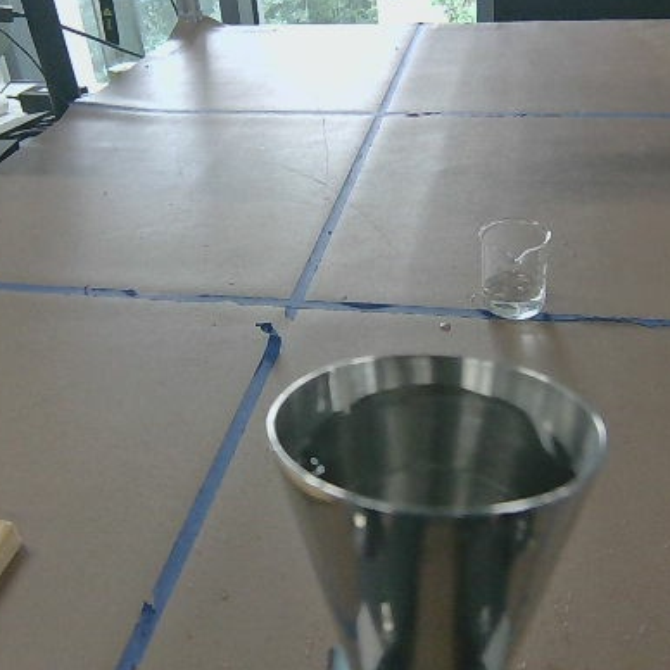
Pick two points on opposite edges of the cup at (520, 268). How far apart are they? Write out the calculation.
Actual size ≈ 4.4 cm
Edges: (482, 268), (544, 268)
Size in the image = 544 − 482 = 62 px
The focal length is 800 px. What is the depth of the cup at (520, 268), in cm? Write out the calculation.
Distance = focal length × actual size / size in the image = 800 × 4.4 / 62 = 56.8 cm
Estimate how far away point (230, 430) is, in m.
0.497
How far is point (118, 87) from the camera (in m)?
1.103
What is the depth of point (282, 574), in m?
0.404
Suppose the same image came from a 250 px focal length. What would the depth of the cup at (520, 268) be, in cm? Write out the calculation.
Distance = focal length × actual size / size in the image = 250 × 4.4 / 62 = 17.7 cm
